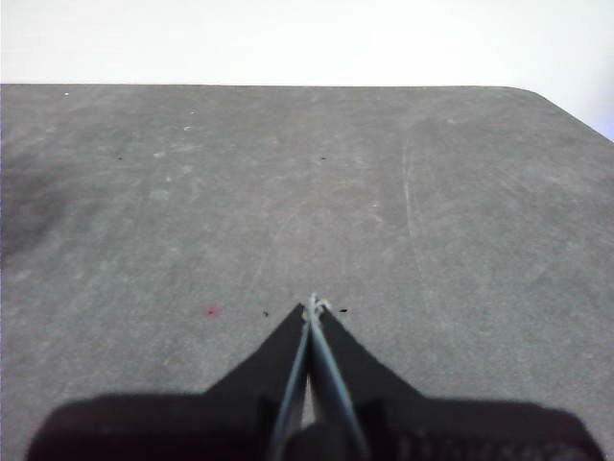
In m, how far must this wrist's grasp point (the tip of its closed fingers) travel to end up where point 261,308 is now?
0.181

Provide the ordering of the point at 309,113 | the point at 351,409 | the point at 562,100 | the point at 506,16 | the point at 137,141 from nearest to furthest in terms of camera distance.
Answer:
the point at 351,409 → the point at 137,141 → the point at 309,113 → the point at 506,16 → the point at 562,100

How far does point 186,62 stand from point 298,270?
504 millimetres

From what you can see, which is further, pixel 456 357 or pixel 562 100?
pixel 562 100

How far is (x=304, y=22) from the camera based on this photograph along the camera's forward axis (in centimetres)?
66.7

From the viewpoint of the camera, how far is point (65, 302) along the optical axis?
11.74 inches

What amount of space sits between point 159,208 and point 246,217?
82mm

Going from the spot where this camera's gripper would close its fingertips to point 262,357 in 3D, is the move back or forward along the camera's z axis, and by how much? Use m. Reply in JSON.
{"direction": "back", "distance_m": 0.030}

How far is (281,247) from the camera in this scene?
35.7cm

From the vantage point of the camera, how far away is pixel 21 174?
17.52 inches

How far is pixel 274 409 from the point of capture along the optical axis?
0.230 ft

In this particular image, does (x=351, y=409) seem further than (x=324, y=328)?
No

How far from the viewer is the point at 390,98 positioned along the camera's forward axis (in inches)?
27.31

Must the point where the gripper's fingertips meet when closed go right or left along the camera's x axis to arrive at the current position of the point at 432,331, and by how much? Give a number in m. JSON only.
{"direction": "right", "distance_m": 0.077}

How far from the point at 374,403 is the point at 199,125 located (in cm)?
55.8

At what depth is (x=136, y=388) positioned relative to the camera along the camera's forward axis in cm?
24.5

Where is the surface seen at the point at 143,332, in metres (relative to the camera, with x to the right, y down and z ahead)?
(-0.109, 0.066, 0.278)

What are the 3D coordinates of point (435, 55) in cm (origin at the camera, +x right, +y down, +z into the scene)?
(19.5, -28.2, 70.5)

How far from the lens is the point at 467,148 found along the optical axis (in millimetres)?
537

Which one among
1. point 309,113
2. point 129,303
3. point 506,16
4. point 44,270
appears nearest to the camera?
point 129,303

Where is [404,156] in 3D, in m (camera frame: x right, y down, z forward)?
(0.106, -0.087, 0.513)

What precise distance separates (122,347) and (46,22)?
610 millimetres

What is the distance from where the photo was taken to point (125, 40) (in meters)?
0.670

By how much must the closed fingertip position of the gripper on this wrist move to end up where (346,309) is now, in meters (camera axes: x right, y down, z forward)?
(0.021, 0.026, 0.178)

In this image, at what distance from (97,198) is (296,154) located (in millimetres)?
217

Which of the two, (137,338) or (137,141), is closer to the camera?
(137,338)

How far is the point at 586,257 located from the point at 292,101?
460 mm
